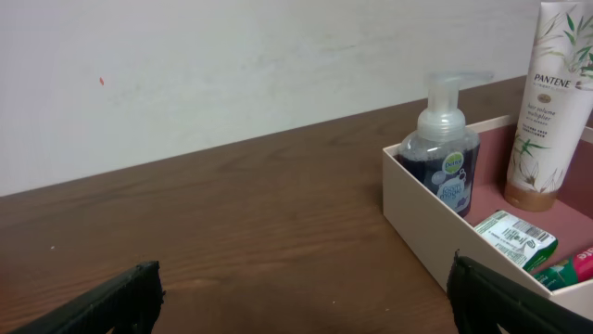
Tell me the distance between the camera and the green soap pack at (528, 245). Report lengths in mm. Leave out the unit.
260
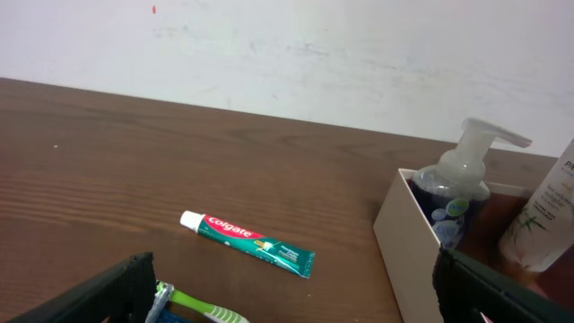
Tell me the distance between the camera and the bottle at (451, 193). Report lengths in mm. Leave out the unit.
284
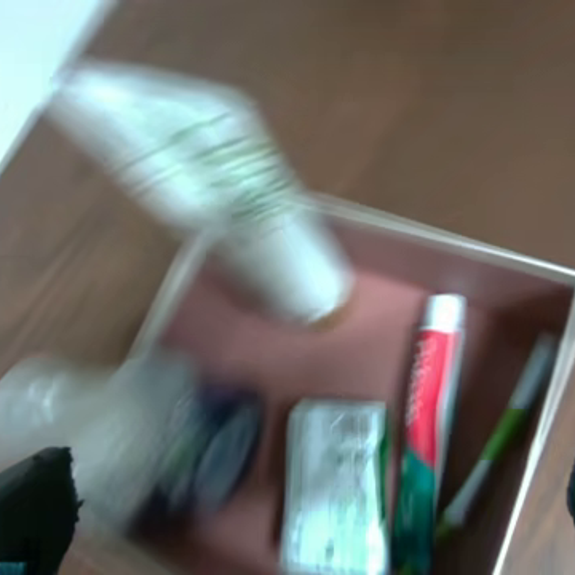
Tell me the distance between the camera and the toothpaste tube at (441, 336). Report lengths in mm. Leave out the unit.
300
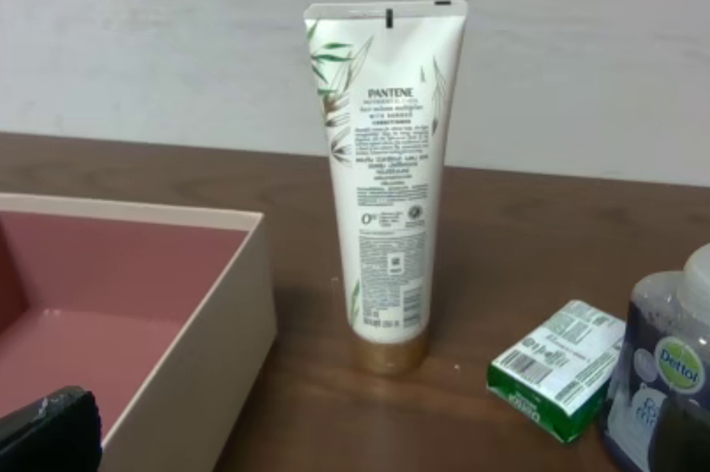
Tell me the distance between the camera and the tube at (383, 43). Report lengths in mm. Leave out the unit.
267
